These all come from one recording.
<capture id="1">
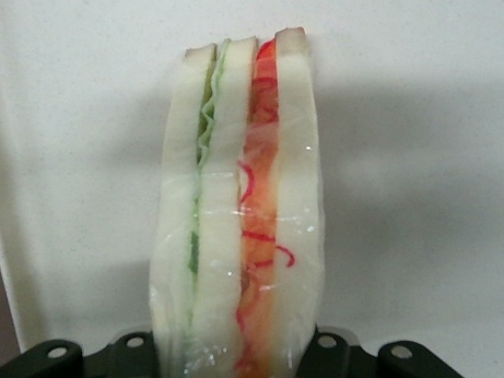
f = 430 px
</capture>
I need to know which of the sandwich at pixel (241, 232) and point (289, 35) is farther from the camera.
Looks like point (289, 35).
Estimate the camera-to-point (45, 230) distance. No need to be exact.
I'd say 19 cm.
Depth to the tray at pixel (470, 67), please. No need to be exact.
It's 17 cm away.
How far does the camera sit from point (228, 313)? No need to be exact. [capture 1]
11 cm or so.
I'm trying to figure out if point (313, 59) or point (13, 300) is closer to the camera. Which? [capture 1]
Going with point (313, 59).
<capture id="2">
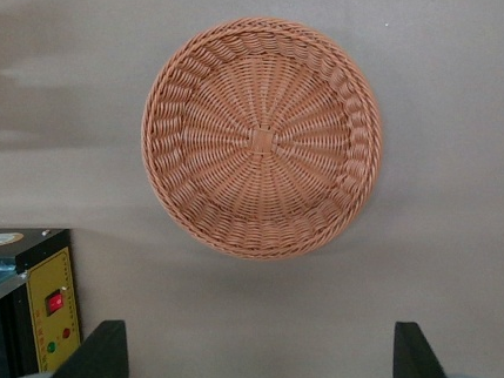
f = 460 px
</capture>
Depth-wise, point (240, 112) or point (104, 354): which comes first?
Pretty sure it's point (104, 354).
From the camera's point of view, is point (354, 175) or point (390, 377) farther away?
The farther one is point (390, 377).
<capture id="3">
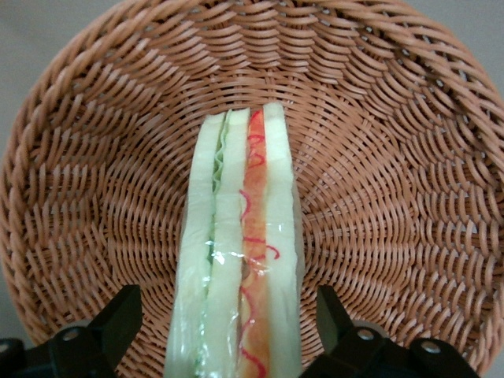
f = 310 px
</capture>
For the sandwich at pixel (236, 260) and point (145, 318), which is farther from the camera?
Point (145, 318) is further away.
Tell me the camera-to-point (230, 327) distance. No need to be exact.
About 11 cm.
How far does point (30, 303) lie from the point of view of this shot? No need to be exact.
Point (30, 303) sits about 18 cm away.
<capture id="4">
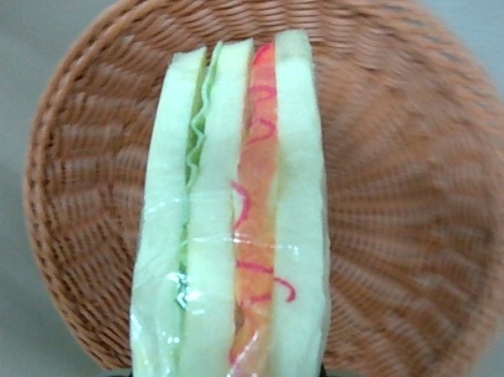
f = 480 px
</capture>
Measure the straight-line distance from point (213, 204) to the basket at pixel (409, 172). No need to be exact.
About 19 cm.
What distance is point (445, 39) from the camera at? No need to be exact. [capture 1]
It's 16 cm away.
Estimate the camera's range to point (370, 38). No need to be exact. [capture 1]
16 cm from the camera.
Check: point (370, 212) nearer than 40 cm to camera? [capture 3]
Yes
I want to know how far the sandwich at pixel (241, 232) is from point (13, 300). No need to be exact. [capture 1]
Estimated: 14 cm.
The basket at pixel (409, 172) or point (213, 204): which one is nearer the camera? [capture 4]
The closer one is point (213, 204).
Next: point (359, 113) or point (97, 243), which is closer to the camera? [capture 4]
Point (359, 113).
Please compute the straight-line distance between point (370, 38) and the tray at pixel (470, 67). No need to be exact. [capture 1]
That's roughly 4 cm.
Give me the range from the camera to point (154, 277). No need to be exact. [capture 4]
Estimated at 12 cm.
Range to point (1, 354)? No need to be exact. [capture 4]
I'd estimate 41 cm.
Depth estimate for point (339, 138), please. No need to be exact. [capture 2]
Somewhere near 57 cm.
